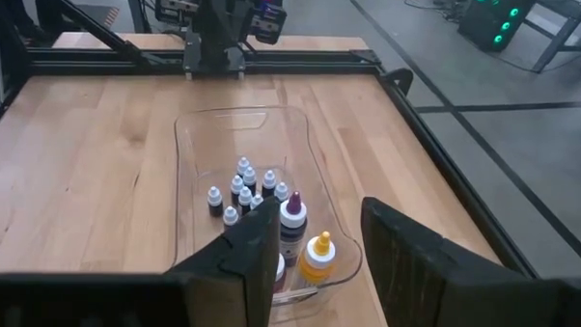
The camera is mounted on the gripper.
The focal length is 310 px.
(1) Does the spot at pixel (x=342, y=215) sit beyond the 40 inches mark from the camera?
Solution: No
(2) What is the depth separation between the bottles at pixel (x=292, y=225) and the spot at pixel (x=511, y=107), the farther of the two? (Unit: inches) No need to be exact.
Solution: Around 83 inches
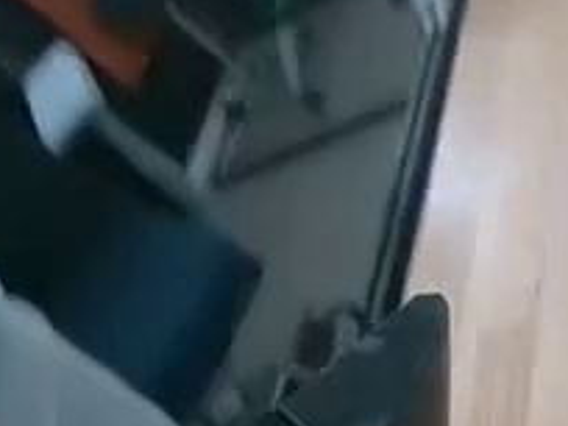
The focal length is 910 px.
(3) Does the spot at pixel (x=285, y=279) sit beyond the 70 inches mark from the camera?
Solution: Yes
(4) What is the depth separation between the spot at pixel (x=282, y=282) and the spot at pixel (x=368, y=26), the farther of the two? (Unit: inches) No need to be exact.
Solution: Around 20 inches
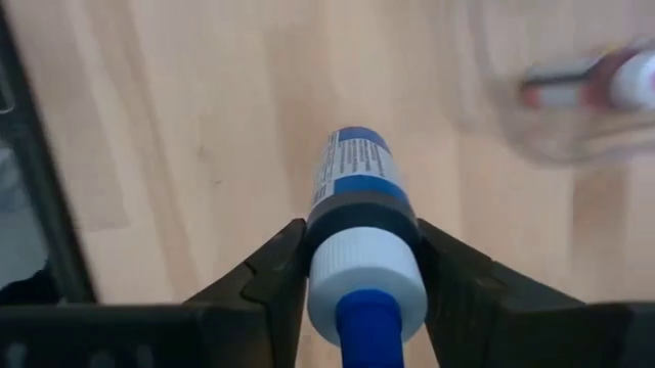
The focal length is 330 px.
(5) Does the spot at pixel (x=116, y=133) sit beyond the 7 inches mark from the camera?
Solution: Yes
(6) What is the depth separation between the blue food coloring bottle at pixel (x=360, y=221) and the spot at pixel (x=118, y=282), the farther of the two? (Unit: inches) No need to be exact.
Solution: Around 9 inches
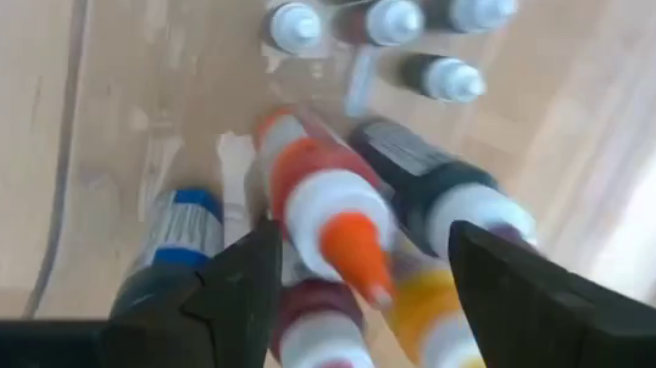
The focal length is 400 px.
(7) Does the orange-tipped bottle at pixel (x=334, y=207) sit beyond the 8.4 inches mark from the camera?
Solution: No
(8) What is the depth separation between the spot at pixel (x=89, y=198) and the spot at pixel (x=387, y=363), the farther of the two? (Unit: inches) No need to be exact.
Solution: Around 3 inches
